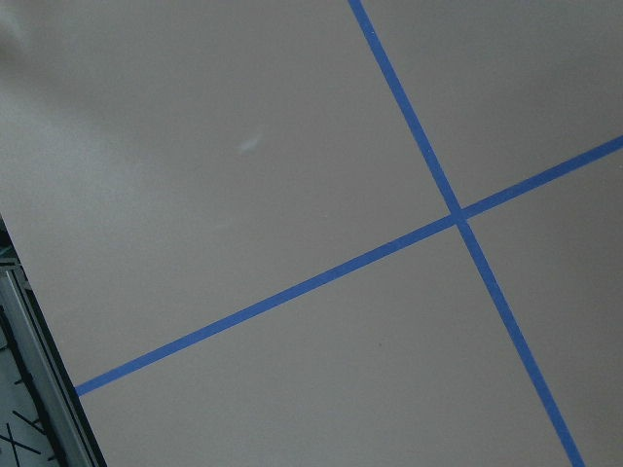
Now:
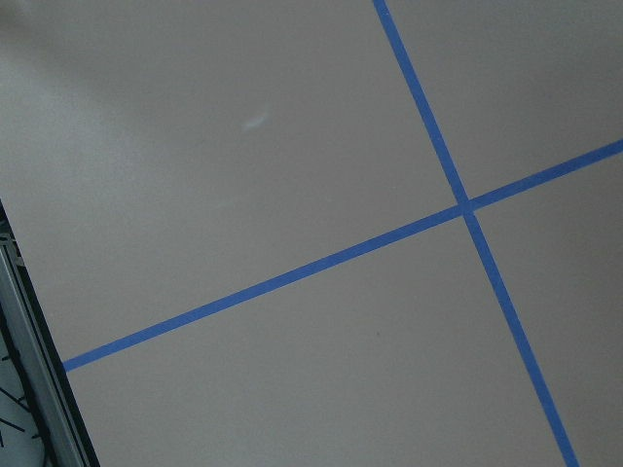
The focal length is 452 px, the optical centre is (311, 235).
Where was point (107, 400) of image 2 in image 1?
[120, 421]
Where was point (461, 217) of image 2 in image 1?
[455, 226]
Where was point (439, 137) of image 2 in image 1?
[429, 149]
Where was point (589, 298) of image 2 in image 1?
[585, 299]
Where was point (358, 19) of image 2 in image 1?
[344, 40]
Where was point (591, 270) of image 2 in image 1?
[585, 272]
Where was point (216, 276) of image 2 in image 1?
[220, 296]
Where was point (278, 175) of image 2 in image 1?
[275, 194]
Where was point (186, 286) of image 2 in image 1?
[191, 307]
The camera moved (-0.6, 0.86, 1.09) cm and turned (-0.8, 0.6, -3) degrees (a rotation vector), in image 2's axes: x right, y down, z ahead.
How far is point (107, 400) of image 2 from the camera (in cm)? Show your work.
Same point in image 1: (120, 421)
Lens distortion: small
Without the rotation = (120, 421) rotated by (0.8, -0.6, 3) degrees = (106, 404)
Disparity in y = 404 - 400 = 4 px, too small to triangulate
Estimated depth ≈ 42.4 cm
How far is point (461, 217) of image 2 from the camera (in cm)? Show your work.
Same point in image 1: (455, 226)
Lens distortion: small
Without the rotation = (455, 226) rotated by (0.8, -0.6, 3) degrees = (450, 227)
Disparity in x = 450 - 461 = -11 px
Pixels from centre = 450 - 311 = 139 px
Depth = (focal length × move right - pixels from centre × move ahead) / disparity = (452 × (-0.6) - 139 × 1.09) / (-11) = (-271.2 - 151.51) / (-11) = -422.71 / (-11) = 38.4 cm
